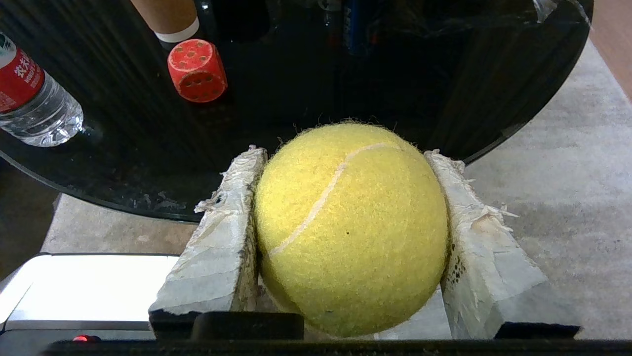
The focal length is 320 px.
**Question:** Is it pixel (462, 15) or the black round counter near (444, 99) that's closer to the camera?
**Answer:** black round counter near (444, 99)

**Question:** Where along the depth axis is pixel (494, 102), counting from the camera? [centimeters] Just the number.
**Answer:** 35.1

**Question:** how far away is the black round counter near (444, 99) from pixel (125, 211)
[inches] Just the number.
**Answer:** 13.9

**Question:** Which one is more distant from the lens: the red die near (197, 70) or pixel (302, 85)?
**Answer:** pixel (302, 85)

